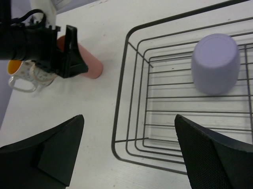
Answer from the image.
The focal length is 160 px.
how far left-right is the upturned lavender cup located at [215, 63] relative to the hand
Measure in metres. 0.114 metres right.
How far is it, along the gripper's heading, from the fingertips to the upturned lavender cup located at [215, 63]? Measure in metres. 0.081 metres.
